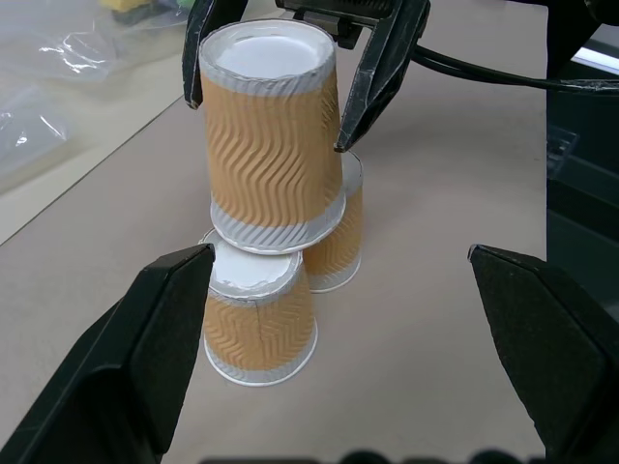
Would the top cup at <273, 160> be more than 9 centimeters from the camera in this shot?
Yes

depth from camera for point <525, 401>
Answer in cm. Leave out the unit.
8

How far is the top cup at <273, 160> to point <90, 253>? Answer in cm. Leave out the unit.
20

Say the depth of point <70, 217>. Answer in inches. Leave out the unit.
12

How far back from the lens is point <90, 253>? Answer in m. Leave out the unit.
0.28

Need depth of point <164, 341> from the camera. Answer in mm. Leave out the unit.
70

